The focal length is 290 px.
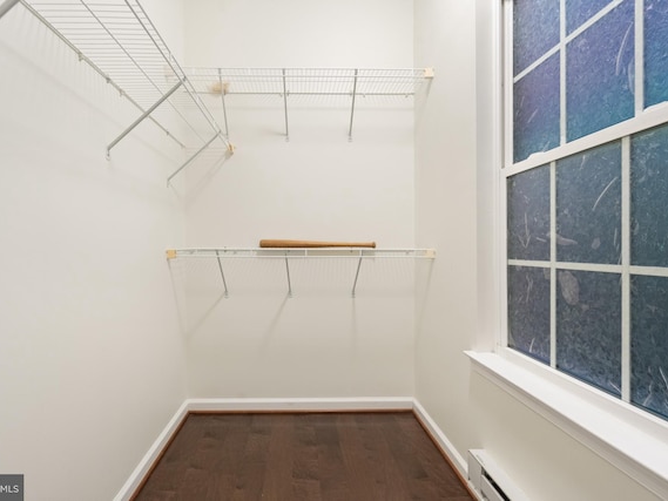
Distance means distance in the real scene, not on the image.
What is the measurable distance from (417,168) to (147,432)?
6.90 ft

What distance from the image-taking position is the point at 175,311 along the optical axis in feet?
5.65

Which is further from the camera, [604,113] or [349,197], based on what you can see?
[349,197]

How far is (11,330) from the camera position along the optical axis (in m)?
0.73

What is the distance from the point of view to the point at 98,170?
1.06m

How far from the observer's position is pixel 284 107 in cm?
185

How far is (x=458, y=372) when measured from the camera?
1.45 m

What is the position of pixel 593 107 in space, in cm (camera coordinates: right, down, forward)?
(77, -43, 92)

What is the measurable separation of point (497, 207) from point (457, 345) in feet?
2.22

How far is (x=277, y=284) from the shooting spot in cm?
191

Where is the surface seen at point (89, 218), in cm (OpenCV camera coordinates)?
(-89, -12, 102)

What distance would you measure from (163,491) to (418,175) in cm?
214

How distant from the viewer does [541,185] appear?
1101 millimetres

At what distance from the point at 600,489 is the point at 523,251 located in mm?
735

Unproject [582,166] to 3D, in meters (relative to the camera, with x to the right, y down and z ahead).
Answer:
(0.76, -0.26, 0.94)

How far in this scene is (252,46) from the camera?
1863mm

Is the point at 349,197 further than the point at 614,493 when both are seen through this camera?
Yes

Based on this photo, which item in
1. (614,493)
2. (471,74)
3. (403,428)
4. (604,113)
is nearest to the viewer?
(614,493)

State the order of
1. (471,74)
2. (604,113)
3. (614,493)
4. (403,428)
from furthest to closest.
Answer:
(403,428) > (471,74) > (604,113) > (614,493)

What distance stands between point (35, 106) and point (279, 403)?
1864 mm

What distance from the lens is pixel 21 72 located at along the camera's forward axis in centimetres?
76

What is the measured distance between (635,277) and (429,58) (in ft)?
5.03

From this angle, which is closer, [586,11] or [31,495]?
[31,495]
